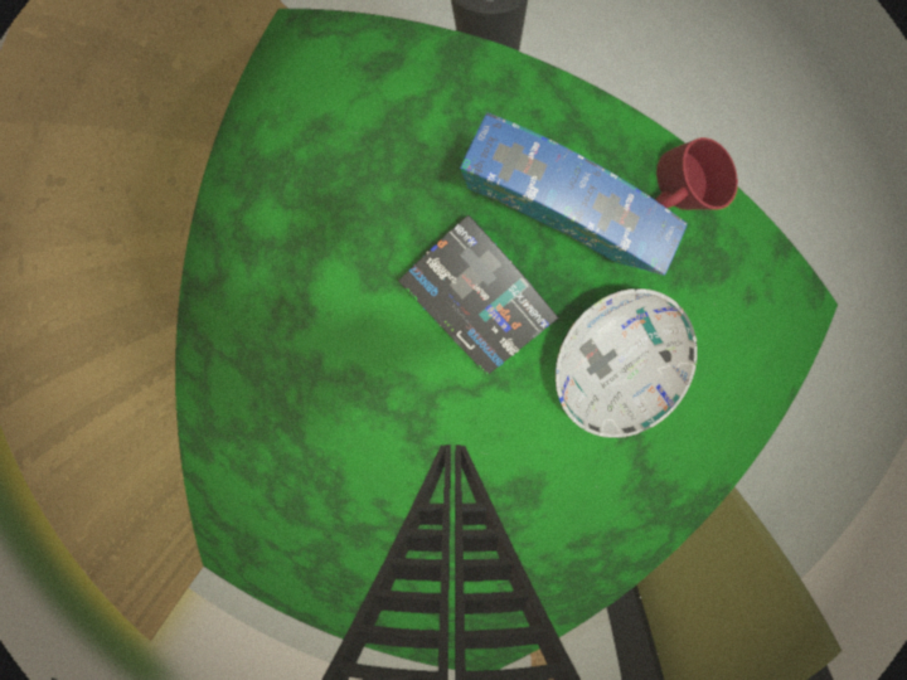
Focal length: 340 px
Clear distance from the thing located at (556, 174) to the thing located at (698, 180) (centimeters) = 2.3
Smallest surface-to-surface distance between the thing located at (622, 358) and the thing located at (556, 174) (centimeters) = 2.0
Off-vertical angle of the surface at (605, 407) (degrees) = 42
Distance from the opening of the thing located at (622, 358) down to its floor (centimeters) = 5.0
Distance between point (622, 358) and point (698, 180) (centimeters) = 22.9
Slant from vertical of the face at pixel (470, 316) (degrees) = 90
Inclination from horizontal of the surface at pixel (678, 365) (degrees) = 59
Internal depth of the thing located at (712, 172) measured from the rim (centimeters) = 5.6
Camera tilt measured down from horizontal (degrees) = 72
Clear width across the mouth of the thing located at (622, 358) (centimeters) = 15.5
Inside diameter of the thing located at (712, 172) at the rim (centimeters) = 6.8
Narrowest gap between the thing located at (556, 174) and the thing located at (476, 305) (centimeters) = 2.6
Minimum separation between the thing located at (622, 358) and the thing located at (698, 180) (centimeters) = 8.4
